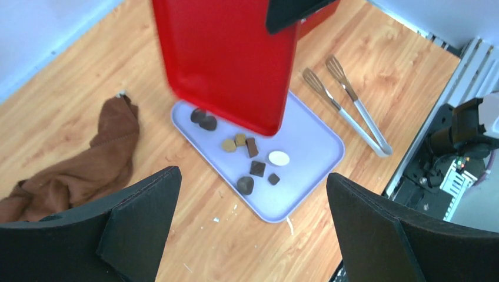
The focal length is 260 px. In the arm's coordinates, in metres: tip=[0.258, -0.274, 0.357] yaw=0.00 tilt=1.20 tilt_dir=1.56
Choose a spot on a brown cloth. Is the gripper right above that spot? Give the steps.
Brown cloth: at (90, 175)
Spot straight below the gripper: (248, 211)
Offset right in the picture ≈ -0.281 m
Offset up in the picture ≈ 0.053 m
Picture right, in the arm's axes = (cos(yaw), sin(yaw)) = (cos(0.00), sin(0.00)) = (1.000, 0.000)
Picture up, in the arm's axes = (-sin(yaw), cos(yaw)) = (0.000, 1.000)
Move = offset right * picture right + offset up * picture up = -0.281 * (1.000, 0.000) + 0.053 * (0.000, 1.000) = (-0.281, 0.053) m
New position = tip + move = (0.258, -0.274) + (-0.281, 0.053) = (-0.023, -0.221) m
Distance to move = sqrt((-0.281)^2 + 0.053^2) = 0.286 m
Lined up (within 0.02 m)? 0.286 >= 0.02, so no
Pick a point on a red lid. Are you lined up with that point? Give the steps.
Red lid: at (229, 61)
Spot straight below the gripper: (248, 211)
Offset right in the picture ≈ -0.027 m
Offset up in the picture ≈ 0.150 m
Picture right, in the arm's axes = (cos(yaw), sin(yaw)) = (cos(0.00), sin(0.00)) = (1.000, 0.000)
Picture up, in the arm's axes = (-sin(yaw), cos(yaw)) = (0.000, 1.000)
Move = offset right * picture right + offset up * picture up = -0.027 * (1.000, 0.000) + 0.150 * (0.000, 1.000) = (-0.027, 0.150) m
New position = tip + move = (0.258, -0.274) + (-0.027, 0.150) = (0.231, -0.124) m
Distance to move = sqrt((-0.027)^2 + 0.150^2) = 0.152 m
Lined up (within 0.02 m)? 0.152 >= 0.02, so no
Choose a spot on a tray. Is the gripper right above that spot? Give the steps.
Tray: at (312, 145)
Spot straight below the gripper: (248, 211)
Offset right in the picture ≈ 0.126 m
Offset up in the picture ≈ 0.131 m
Picture right, in the arm's axes = (cos(yaw), sin(yaw)) = (cos(0.00), sin(0.00)) = (1.000, 0.000)
Picture up, in the arm's axes = (-sin(yaw), cos(yaw)) = (0.000, 1.000)
Move = offset right * picture right + offset up * picture up = 0.126 * (1.000, 0.000) + 0.131 * (0.000, 1.000) = (0.126, 0.131) m
New position = tip + move = (0.258, -0.274) + (0.126, 0.131) = (0.384, -0.143) m
Distance to move = sqrt(0.126^2 + 0.131^2) = 0.182 m
Lined up (within 0.02 m)? 0.182 >= 0.02, so no
